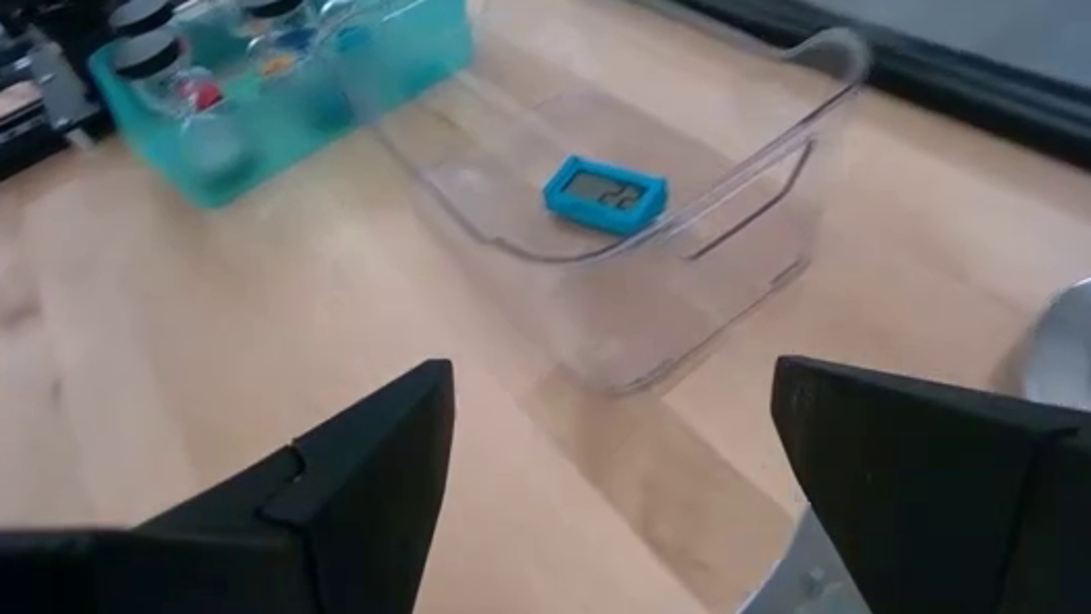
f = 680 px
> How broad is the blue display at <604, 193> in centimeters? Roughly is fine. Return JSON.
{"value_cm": 4}
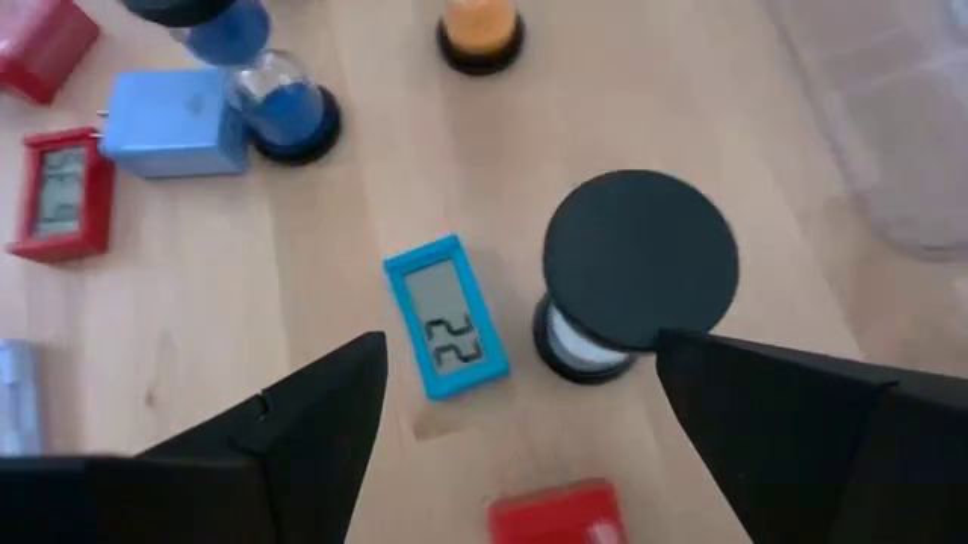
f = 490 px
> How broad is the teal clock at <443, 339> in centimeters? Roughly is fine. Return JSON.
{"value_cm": 3}
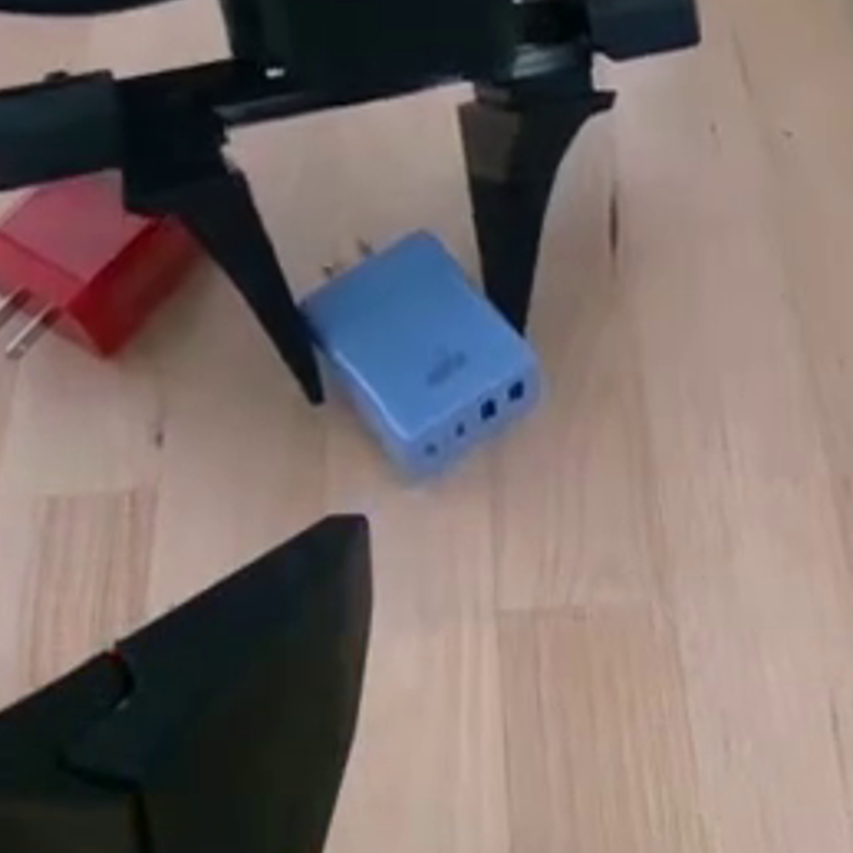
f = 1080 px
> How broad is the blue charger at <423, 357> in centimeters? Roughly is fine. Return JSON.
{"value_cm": 5}
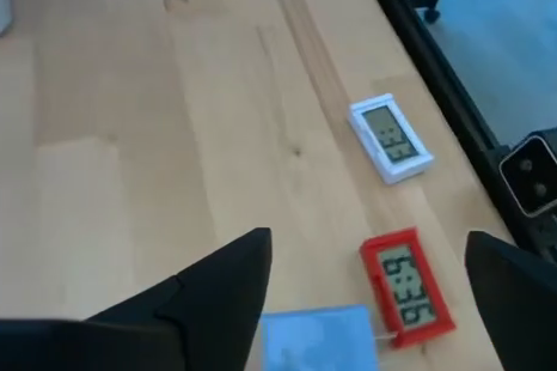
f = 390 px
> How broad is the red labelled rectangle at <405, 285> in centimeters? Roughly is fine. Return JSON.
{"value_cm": 4}
